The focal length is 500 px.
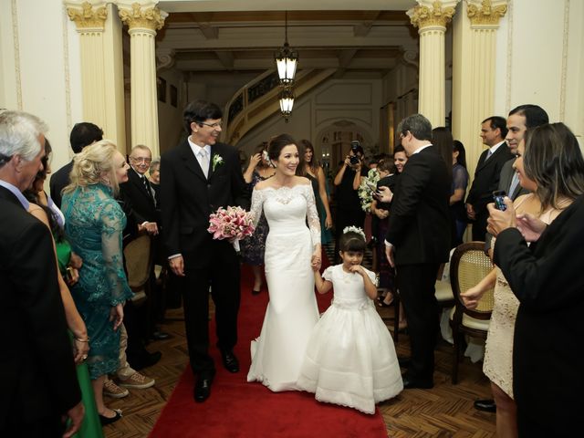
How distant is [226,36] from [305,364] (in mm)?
8947

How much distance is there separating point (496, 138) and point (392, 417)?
9.47 ft

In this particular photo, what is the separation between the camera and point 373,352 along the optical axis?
331 centimetres

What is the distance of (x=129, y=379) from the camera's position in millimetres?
3754

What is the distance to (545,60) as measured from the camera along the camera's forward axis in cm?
591

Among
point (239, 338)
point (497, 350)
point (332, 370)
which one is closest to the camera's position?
point (497, 350)

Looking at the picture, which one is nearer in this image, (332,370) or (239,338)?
(332,370)

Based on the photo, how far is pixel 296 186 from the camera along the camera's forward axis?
3.87 metres

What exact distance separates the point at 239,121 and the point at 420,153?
40.9 feet

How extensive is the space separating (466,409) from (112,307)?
241 centimetres

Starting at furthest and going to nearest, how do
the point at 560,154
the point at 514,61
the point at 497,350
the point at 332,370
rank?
the point at 514,61, the point at 332,370, the point at 497,350, the point at 560,154

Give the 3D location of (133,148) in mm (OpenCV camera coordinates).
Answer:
(-1602, -715, 5035)

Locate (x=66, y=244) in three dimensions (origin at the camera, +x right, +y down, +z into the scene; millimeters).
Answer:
(-1095, 122, 2412)

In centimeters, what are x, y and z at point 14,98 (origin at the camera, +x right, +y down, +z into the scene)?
(-347, -151, 622)

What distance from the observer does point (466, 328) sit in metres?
3.55

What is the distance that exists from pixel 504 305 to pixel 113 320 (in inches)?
87.2

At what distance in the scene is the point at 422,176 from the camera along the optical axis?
11.2 feet

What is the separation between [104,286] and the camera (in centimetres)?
293

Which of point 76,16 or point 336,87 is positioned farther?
point 336,87

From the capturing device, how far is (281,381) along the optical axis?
11.8 ft

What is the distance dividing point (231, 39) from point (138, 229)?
314 inches

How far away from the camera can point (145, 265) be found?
13.3 ft
